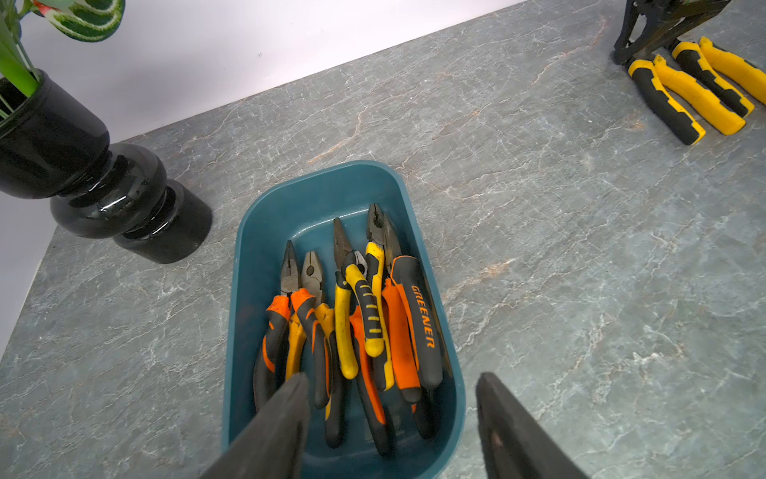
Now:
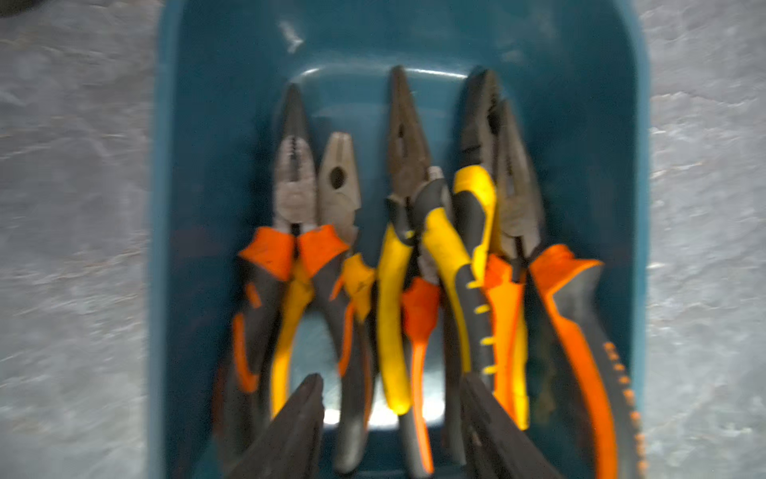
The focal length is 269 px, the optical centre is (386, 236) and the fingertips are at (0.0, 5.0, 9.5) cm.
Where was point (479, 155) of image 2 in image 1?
[371, 237]
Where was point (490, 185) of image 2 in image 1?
[378, 248]
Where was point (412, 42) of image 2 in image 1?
[342, 205]
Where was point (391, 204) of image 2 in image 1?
[335, 273]
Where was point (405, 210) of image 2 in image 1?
[340, 272]
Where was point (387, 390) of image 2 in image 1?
[343, 365]
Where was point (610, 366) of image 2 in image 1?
[415, 301]
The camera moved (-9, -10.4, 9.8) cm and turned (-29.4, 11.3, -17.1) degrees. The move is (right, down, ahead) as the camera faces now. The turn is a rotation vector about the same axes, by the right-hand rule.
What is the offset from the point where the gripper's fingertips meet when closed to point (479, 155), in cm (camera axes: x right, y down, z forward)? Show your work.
Match in image 1: (371, 237)
Lens distortion: small
With the camera's turn undone = (371, 237) rotated by (29.4, -11.3, 17.1) degrees = (334, 70)
Shift in x = 334 − 479 = -145 px
Pixels from centre = 334 − 386 = -52 px
Depth = (focal length × move right − pixels from centre × move ahead) ÷ shift = (269 × (-9) − (-52) × 9.8) ÷ (-145) = (-2421 − (-509.6)) ÷ (-145) = -1911.4 ÷ (-145) = 13.2 cm
Right of the camera ≈ 4.6 cm
Down from the camera ≈ -3.7 cm
Offset = (right, down, depth) − fingertips = (4.6, -3.7, 13.2) − (0.0, 5.0, 9.5) = (4.6, -8.7, 3.7) cm
Between the fingers? no
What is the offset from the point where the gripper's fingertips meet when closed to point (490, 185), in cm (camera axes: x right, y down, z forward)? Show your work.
Match in image 1: (378, 248)
Lens distortion: small
With the camera's turn undone = (378, 248) rotated by (29.4, -11.3, 17.1) degrees = (338, 87)
Shift in x = 338 − 490 = -152 px
Pixels from centre = 338 − 386 = -48 px
Depth = (focal length × move right − pixels from centre × move ahead) ÷ shift = (269 × (-9) − (-48) × 9.8) ÷ (-152) = (-2421 − (-470.4)) ÷ (-152) = -1950.6 ÷ (-152) = 12.8 cm
Right of the camera = (x − centre x) × depth ÷ focal length = (490 − 386) × 12.8 ÷ 269 = 4.9 cm
Down from the camera = (y − centre y) × depth ÷ focal length = (185 − 236) × 12.8 ÷ 269 = -2.4 cm
Offset = (right, down, depth) − fingertips = (4.9, -2.4, 12.8) − (0.0, 5.0, 9.5) = (4.9, -7.4, 3.3) cm
Between the fingers? no
